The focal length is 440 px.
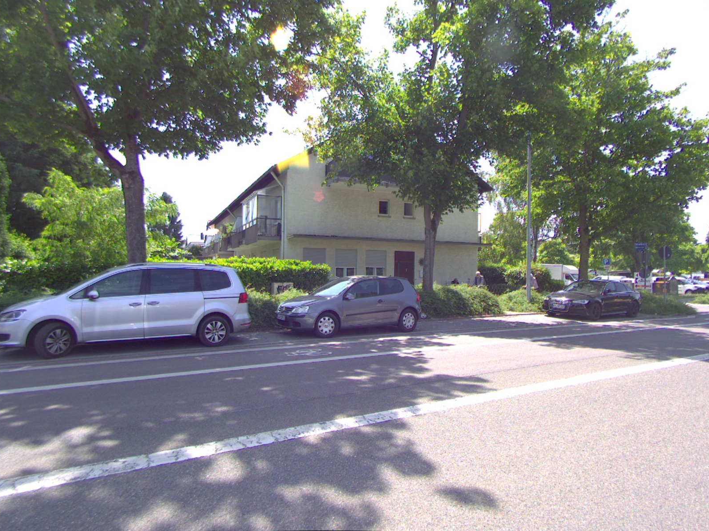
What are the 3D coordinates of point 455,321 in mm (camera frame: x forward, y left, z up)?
(14110, -3187, -1706)

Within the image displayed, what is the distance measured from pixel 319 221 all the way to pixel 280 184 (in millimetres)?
2714

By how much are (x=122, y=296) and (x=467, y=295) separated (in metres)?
12.4

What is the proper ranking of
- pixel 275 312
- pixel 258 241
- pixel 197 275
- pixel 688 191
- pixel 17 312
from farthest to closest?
1. pixel 258 241
2. pixel 688 191
3. pixel 275 312
4. pixel 197 275
5. pixel 17 312

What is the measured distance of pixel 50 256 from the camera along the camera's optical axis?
45.7 ft

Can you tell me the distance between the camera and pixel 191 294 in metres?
8.82

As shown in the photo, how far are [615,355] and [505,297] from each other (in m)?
11.7

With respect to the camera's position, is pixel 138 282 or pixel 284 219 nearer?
pixel 138 282

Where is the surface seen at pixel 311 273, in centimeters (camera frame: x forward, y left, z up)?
(1765, 175, -29)

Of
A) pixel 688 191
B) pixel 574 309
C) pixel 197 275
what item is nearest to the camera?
pixel 197 275

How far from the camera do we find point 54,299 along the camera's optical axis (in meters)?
7.54

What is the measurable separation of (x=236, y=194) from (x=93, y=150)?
63.2ft

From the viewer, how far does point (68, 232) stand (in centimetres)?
1435

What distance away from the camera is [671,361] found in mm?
7516

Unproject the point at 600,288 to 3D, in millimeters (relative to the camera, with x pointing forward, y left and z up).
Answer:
(17269, -9386, -835)

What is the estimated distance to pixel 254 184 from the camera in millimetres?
27711

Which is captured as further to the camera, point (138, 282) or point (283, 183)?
point (283, 183)

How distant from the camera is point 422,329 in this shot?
468 inches

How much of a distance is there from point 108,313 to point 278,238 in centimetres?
1501

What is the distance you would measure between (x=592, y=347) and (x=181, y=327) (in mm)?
8279

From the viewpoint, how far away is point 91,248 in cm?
1397

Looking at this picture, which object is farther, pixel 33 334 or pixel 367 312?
pixel 367 312

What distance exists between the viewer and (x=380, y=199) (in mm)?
26280
